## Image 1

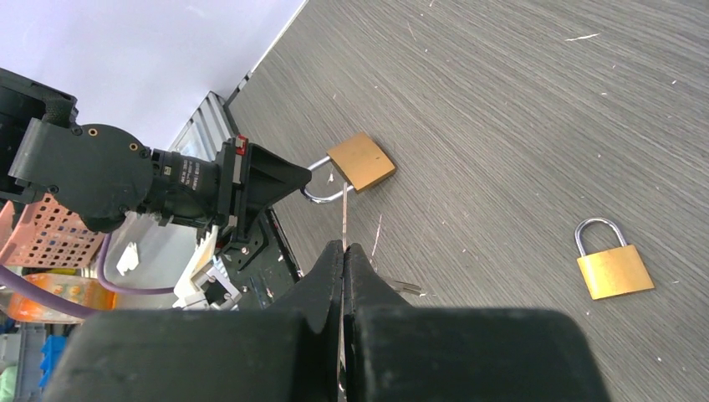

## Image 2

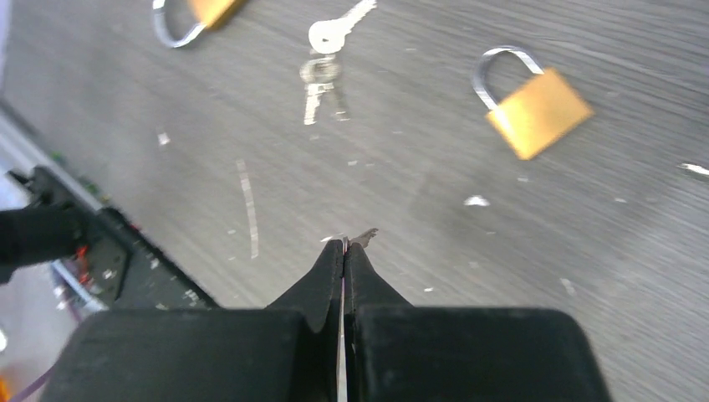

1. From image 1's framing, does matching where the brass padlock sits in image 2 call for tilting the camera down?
Yes.
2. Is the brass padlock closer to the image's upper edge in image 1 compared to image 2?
No.
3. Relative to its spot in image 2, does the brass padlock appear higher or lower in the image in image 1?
Lower.
